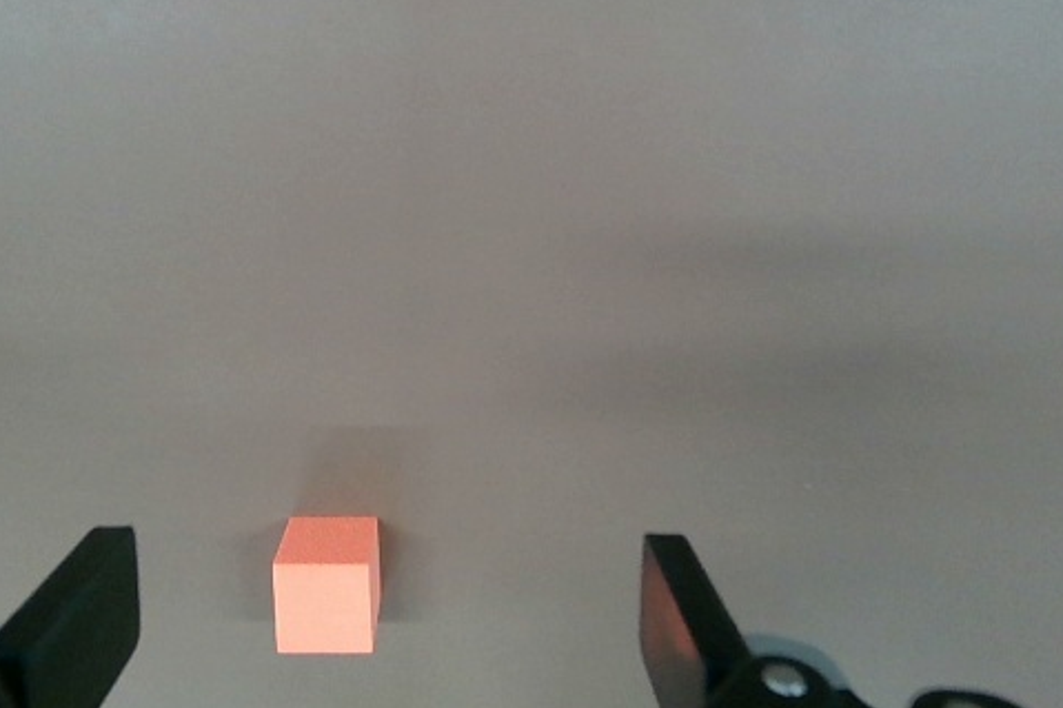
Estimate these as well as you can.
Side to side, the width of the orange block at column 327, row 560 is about seven centimetres.
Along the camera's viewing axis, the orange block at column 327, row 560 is fifty-four centimetres out.
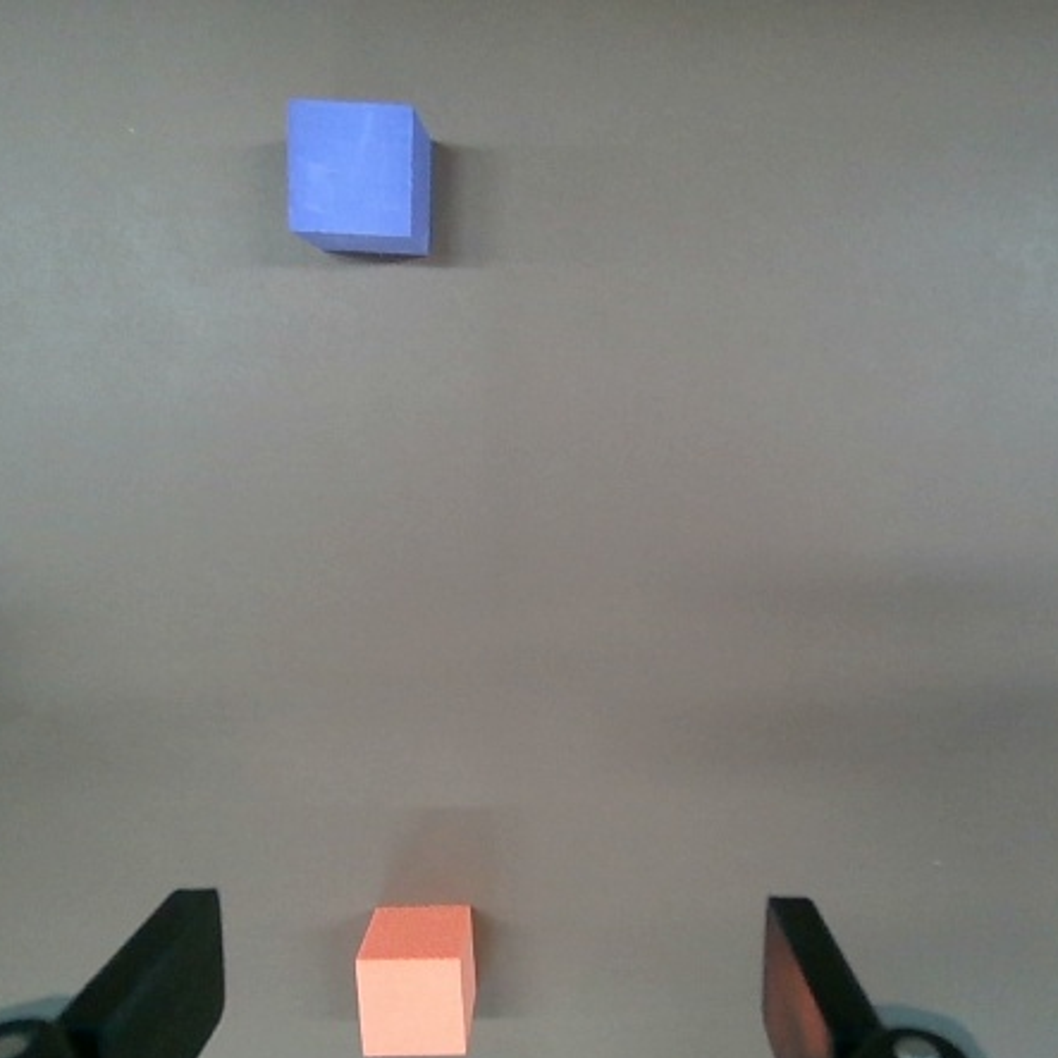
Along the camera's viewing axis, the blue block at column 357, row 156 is forty-four centimetres out.
